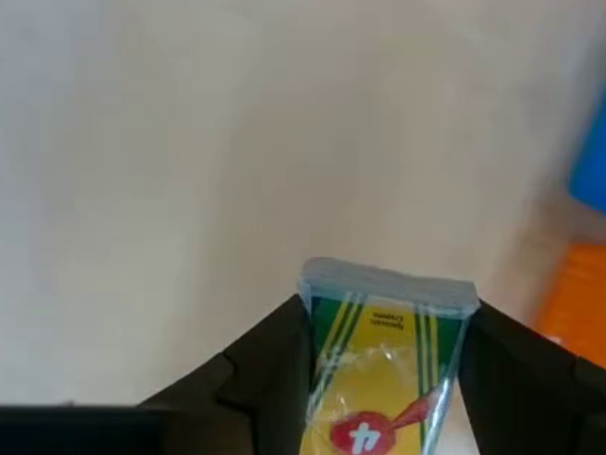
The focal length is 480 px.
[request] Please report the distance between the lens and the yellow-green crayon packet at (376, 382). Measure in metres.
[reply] Depth: 0.089 m.
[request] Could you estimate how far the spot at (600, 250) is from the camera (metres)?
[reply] Roughly 0.232 m from the viewpoint.
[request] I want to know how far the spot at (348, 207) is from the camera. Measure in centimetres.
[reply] Roughly 20.0 cm.
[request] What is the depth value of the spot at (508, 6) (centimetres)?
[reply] 19.3 cm, roughly.
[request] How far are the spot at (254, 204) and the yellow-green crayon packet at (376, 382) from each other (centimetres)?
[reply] The distance is about 11.1 cm.
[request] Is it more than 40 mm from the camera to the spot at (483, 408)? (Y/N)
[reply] Y
